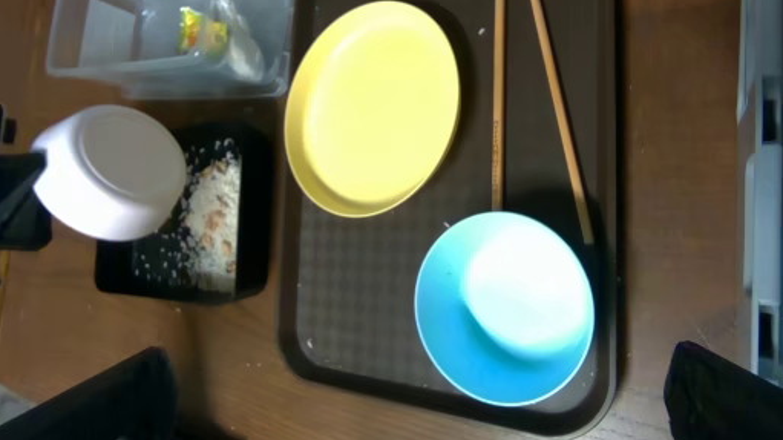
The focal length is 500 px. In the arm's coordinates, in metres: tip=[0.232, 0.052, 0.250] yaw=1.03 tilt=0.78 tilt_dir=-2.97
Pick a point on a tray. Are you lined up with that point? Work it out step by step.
Tray: pixel (351, 259)
Where the gripper would land if it went straight down: (635, 308)
Error right in the picture: about -0.229 m
Error up in the picture: about 0.033 m
Picture right, in the arm's axes = (cos(yaw), sin(yaw)) = (cos(1.03), sin(1.03)) = (0.515, 0.857)
Picture up, in the arm's axes = (-sin(yaw), cos(yaw)) = (-0.857, 0.515)
Move = error right * picture right + error up * picture up = -0.229 * (0.515, 0.857) + 0.033 * (-0.857, 0.515) = (-0.146, -0.179) m
Goal = tip + move = (0.232, 0.052) + (-0.146, -0.179) = (0.086, -0.127) m
Length of the move = sqrt((-0.146)^2 + (-0.179)^2) = 0.231 m
Lined up (within 0.02 m)? 0.231 >= 0.02, so no
